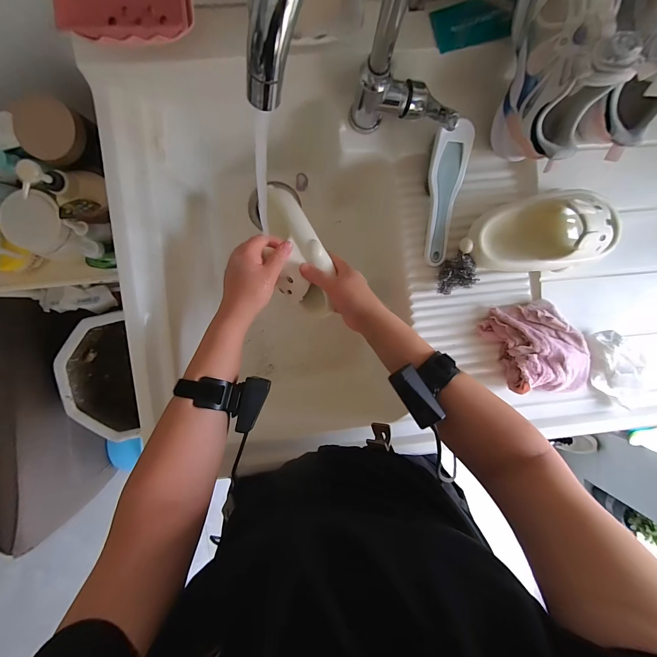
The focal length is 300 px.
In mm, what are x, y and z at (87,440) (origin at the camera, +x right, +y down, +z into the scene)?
(-729, 340, 914)

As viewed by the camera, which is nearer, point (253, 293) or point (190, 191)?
point (253, 293)

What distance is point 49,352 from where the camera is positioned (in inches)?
30.57

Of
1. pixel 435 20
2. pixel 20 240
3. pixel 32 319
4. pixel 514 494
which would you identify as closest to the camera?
pixel 514 494

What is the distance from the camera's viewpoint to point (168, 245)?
451 millimetres

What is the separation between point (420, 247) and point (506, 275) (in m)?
0.15

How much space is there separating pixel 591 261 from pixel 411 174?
0.28 m

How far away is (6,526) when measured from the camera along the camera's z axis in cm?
72.9

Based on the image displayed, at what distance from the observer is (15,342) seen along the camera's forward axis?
0.75 meters

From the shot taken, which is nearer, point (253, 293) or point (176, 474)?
point (176, 474)

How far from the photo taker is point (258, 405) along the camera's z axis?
398 mm

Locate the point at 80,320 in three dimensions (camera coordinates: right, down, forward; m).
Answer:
(-0.645, -0.022, 0.784)

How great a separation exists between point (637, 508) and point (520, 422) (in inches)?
50.23

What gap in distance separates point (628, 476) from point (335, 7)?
5.091ft

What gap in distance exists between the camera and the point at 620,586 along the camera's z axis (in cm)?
19.2

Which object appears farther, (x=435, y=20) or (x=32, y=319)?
(x=32, y=319)

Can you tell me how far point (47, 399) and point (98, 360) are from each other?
0.14 metres

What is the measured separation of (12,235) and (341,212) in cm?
61.1

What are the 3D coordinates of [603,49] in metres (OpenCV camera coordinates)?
(0.272, -0.276, 0.298)

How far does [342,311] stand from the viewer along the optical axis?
0.42 meters

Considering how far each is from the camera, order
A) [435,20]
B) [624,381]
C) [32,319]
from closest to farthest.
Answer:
[435,20]
[624,381]
[32,319]

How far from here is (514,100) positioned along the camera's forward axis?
381 mm

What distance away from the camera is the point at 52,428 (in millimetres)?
804
